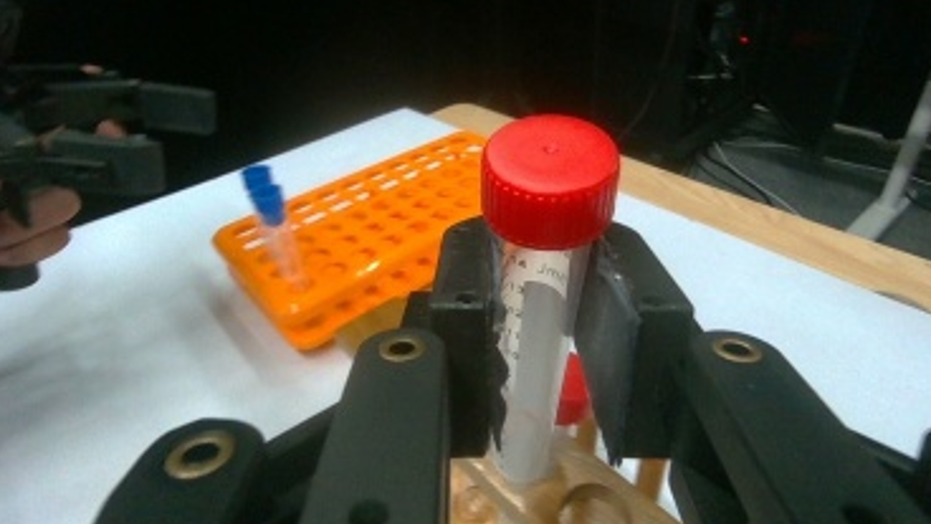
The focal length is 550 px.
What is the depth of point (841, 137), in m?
1.969
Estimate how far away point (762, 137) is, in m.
1.990
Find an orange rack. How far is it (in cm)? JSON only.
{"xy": [370, 221], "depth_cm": 39.4}
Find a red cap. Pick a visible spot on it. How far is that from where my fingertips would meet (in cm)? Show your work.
Where the fingertips would meet: pixel (525, 266), depth ≈ 11.2 cm
Red cap: pixel (552, 160), depth ≈ 6.7 cm
Forward = object depth - fingertip depth = 6.7 - 11.2 = -4.5 cm
Right of the fingertips ≈ 0.0 cm
Down from the fingertips ≈ -1.6 cm
Total distance = sqrt(forward^2 + right^2 + down^2) = sqrt((-4.5)^2 + 0.0^2 + (-1.6)^2) = 4.8 cm
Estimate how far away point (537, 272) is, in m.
0.075
